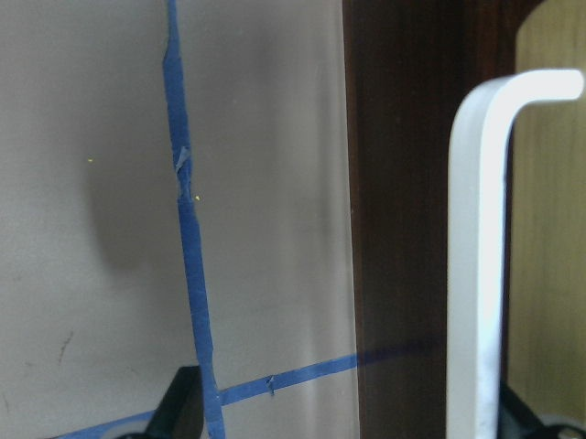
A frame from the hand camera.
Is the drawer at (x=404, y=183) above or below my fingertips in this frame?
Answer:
Above.
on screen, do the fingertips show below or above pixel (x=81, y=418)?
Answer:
Above.
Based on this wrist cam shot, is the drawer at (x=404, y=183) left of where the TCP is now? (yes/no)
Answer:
No.
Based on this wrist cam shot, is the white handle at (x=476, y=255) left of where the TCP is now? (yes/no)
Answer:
No.
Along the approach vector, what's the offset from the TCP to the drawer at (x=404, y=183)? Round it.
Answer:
0.05 meters.
